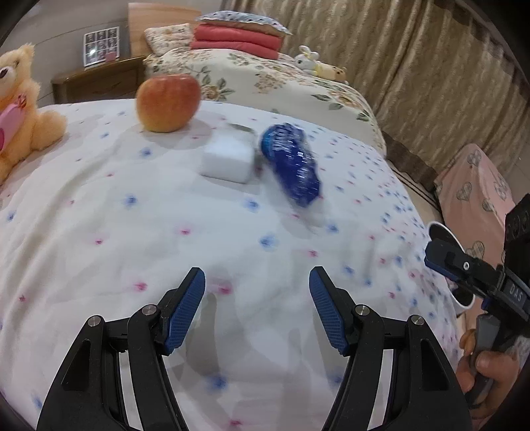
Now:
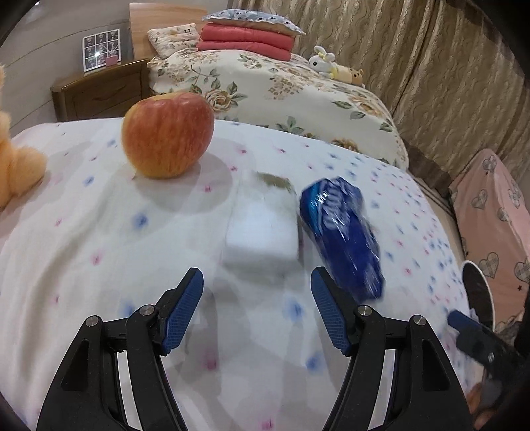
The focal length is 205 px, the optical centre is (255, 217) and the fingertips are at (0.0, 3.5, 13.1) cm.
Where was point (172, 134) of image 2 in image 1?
[173, 96]
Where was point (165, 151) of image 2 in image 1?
[167, 108]
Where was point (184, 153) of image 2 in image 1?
[180, 110]
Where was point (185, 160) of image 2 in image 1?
[181, 115]
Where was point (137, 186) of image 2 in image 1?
[144, 135]
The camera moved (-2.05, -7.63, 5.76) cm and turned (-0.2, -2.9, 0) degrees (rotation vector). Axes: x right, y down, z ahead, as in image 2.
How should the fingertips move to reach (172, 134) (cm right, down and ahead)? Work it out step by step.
In image 1: (173, 96)
Lens distortion: too large to triangulate
Depth by eye ≈ 13.9 cm
Right of the camera ≈ -6.4 cm
Down from the camera ≈ -6.4 cm
From the fingertips = (right, down, depth) - fingertips = (-6.4, -6.4, 13.9) - (0.0, 3.5, 13.1) = (-6.4, -9.9, 0.8) cm
Would closing now pinch that exact spot? no
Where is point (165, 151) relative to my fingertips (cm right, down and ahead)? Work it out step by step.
In image 1: (167, 108)
Lens distortion: too large to triangulate
Depth by eye ≈ 14.7 cm
Right of the camera ≈ -7.2 cm
Down from the camera ≈ -5.3 cm
From the fingertips = (right, down, depth) - fingertips = (-7.2, -5.3, 14.7) - (0.0, 3.5, 13.1) = (-7.2, -8.8, 1.6) cm
Would closing now pinch that exact spot? no
